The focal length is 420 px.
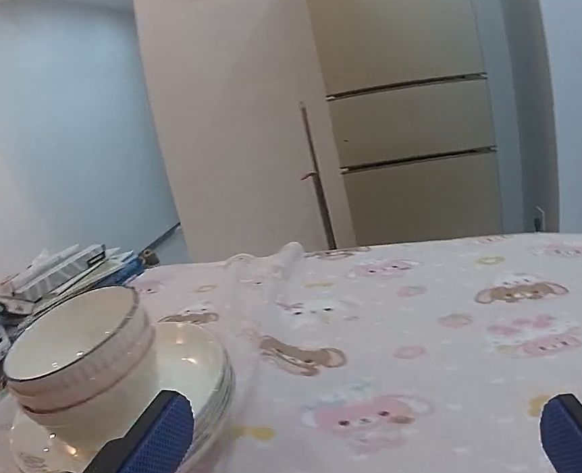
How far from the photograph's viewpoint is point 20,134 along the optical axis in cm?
236.2

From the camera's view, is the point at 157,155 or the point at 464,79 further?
the point at 157,155

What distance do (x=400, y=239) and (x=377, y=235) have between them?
0.254ft

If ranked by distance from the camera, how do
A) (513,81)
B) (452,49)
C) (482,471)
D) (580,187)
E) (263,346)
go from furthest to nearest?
1. (513,81)
2. (580,187)
3. (452,49)
4. (263,346)
5. (482,471)

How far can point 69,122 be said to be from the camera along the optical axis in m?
2.85

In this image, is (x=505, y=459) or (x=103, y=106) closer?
(x=505, y=459)

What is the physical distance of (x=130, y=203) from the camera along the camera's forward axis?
3552 mm

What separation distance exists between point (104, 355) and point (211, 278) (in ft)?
1.32

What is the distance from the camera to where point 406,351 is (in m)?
0.33

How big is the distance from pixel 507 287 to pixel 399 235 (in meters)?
0.99

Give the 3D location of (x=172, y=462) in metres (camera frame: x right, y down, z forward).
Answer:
(-0.033, 0.056, 0.092)

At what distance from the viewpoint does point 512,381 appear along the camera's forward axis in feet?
0.84

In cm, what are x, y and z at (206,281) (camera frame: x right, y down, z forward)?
(-12.9, 6.6, 61.4)

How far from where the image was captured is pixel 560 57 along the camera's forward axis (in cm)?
110.0

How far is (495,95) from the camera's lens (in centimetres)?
159.2

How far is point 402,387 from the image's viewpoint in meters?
0.29

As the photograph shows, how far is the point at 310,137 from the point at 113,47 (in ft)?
9.48

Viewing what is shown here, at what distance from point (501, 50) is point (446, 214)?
0.87 m

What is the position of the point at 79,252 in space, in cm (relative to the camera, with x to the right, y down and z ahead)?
(-39.7, 2.0, 70.1)

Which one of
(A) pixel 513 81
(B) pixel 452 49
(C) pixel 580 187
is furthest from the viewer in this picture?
(A) pixel 513 81

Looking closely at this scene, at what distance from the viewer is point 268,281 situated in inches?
20.40

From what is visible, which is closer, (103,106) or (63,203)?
(63,203)

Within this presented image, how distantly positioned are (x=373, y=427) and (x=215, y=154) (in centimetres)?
179.8
